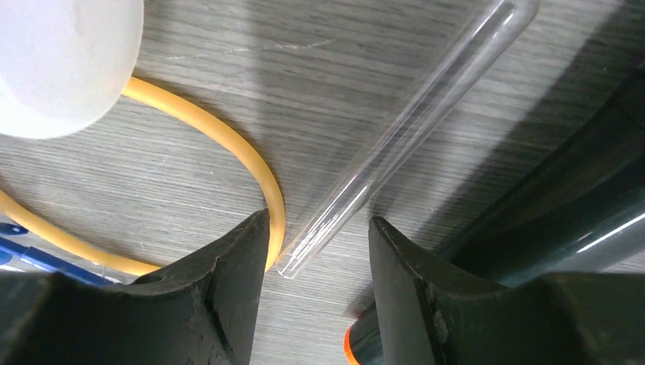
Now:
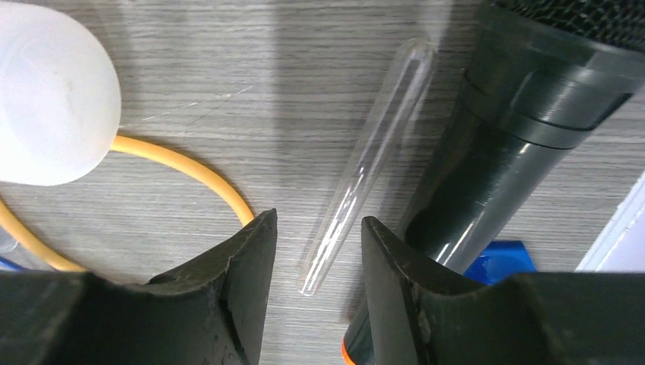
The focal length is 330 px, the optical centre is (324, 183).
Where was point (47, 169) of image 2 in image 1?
[38, 117]
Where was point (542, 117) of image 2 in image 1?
out of view
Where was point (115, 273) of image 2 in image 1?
[91, 235]
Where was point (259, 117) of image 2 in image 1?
[326, 83]
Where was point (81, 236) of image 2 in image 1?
[55, 189]
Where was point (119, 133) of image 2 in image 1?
[132, 73]
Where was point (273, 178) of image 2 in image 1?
[320, 159]
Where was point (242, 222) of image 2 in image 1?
[267, 202]
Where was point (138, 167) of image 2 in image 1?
[146, 119]
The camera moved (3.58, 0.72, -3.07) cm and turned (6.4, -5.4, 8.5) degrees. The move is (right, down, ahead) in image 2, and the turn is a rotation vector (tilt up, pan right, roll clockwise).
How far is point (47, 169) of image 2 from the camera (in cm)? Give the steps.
Same point in image 1: (38, 117)
Lens distortion: small
Corrected for the turn = (38, 117) rotated by (-6.4, 5.4, -8.5) degrees = (87, 195)
Disparity in x = 87 - 47 = 40 px
Pixels from centre = 87 - 324 = -237 px
Depth = (focal length · move right - pixels from centre · move ahead) / disparity = (330 · 3.58 - (-237) · (-3.07)) / 40 = (1181.4 - 727.59) / 40 = 453.81 / 40 = 11.3 cm
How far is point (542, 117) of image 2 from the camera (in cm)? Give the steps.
Same point in image 1: out of view, so can't triangulate
Depth ≈ 9.0 cm
